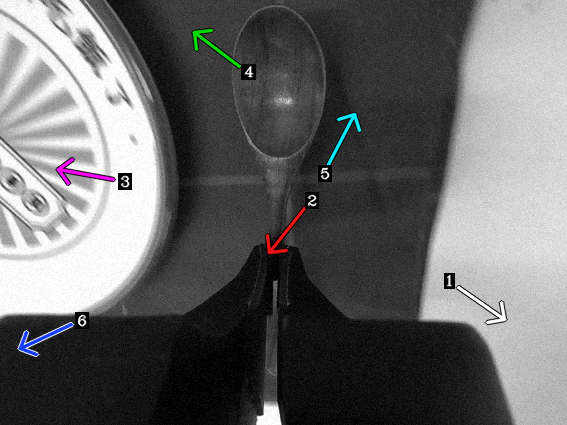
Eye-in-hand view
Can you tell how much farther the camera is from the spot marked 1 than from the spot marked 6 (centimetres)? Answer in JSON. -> {"result_cm": 16.2}
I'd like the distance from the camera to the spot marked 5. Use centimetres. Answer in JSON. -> {"result_cm": 15.0}
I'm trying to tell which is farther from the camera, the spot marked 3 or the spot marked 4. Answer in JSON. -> {"result": "spot marked 3"}
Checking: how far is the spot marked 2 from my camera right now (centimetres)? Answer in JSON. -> {"result_cm": 13.5}
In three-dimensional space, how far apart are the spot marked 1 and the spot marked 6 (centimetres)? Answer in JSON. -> {"result_cm": 22.4}
